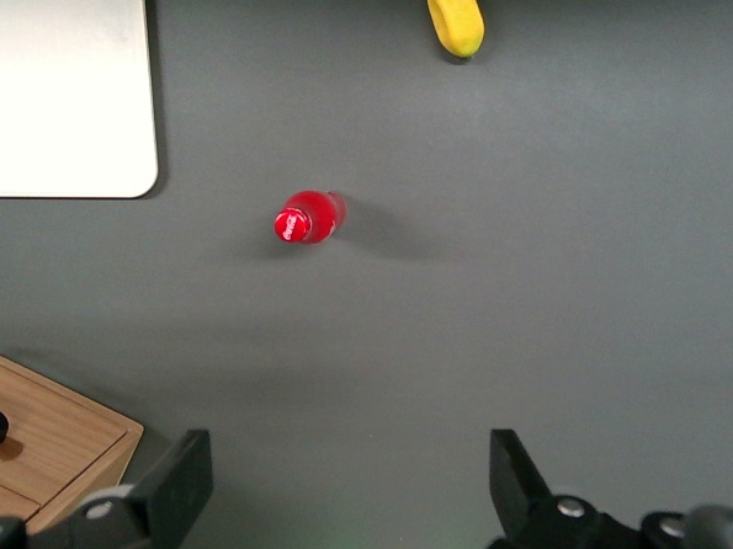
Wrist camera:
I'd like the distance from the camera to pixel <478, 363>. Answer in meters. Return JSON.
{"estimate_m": 0.600}

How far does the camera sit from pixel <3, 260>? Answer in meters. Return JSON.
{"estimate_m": 0.592}

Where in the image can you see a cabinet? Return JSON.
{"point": [49, 441]}

